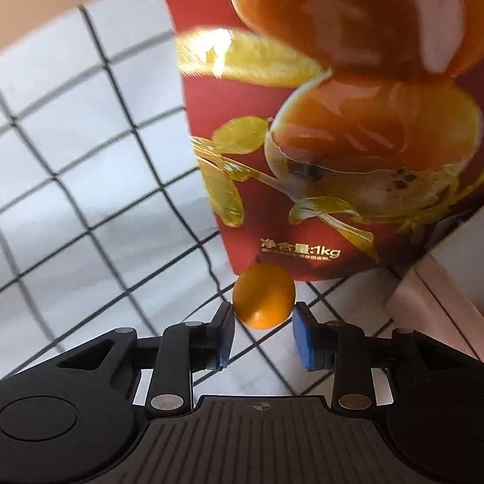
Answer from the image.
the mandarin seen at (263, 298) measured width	29 millimeters
